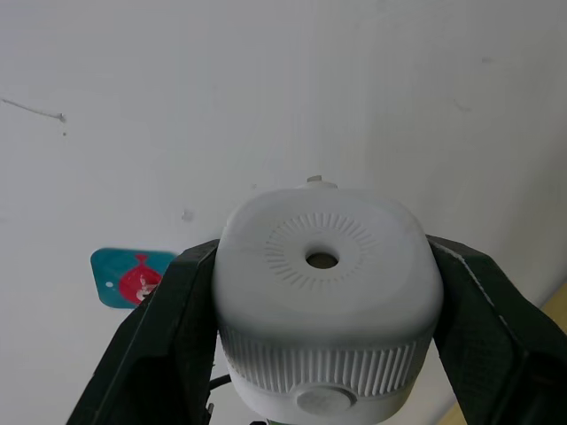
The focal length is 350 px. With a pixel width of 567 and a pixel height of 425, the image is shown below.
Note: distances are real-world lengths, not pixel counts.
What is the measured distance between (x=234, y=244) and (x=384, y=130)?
7.61 inches

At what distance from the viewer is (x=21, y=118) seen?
218mm

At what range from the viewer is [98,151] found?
23.7 cm

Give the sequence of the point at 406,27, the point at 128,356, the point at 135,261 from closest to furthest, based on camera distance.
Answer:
the point at 128,356
the point at 406,27
the point at 135,261

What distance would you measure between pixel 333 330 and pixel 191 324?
0.093 feet

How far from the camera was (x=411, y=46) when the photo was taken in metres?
0.22

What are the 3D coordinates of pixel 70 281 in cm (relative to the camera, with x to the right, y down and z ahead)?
(-18.6, 6.2, 29.9)

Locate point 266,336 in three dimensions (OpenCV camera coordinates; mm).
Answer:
(-4, 26, 71)

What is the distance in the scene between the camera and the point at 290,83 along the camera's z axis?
0.22 meters

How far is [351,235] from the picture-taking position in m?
0.09

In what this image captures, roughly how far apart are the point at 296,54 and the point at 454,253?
17.3 cm

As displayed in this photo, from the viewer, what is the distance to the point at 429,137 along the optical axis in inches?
10.01

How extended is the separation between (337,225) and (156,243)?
22.9 cm

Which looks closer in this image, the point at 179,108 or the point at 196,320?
the point at 196,320

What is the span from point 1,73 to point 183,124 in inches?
4.20

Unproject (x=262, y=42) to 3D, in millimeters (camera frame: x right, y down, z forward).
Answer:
(-13, -100, 206)

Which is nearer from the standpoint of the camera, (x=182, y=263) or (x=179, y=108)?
(x=182, y=263)

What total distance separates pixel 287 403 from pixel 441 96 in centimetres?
22.7

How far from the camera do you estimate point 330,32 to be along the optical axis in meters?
0.21

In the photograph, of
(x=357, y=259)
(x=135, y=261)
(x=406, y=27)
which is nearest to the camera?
(x=357, y=259)

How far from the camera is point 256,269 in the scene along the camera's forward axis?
80 millimetres

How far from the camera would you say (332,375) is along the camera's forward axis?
0.07 m
